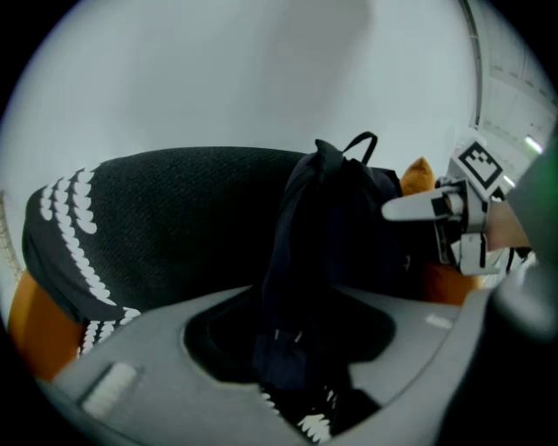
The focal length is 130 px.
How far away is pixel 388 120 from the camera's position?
10.99 inches
